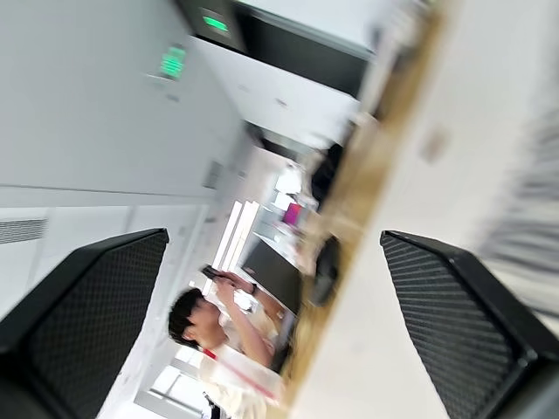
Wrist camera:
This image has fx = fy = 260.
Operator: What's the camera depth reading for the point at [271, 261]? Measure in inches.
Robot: ~38.9in.
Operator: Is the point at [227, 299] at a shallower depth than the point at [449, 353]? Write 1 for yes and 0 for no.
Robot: 0
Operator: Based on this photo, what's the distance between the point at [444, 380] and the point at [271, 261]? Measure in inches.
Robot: ~36.7in.
